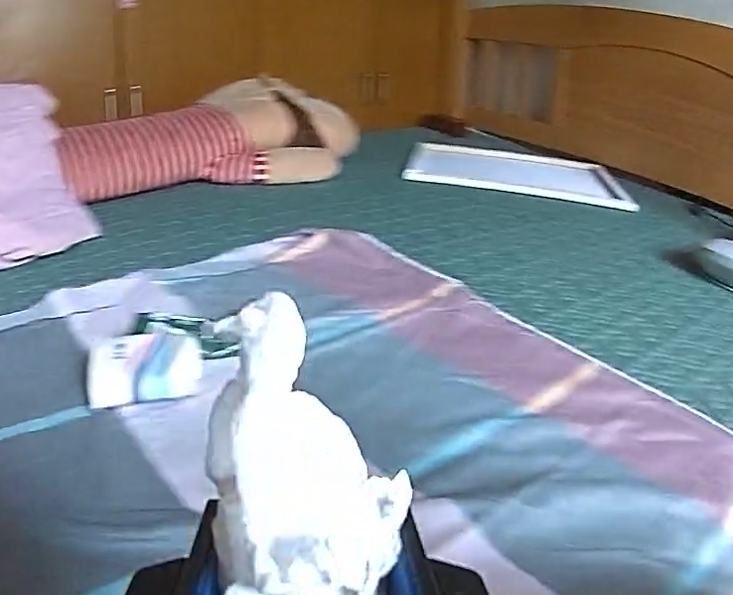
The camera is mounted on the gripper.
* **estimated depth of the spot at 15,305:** 646 millimetres
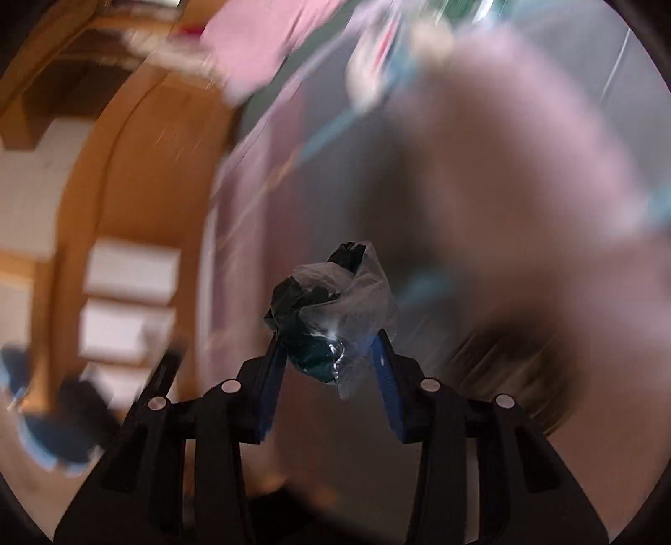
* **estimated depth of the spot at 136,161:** 494 millimetres
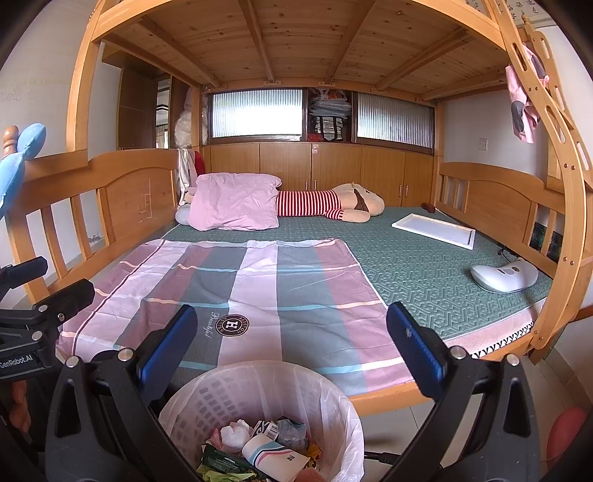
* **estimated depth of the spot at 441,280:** 677 millimetres
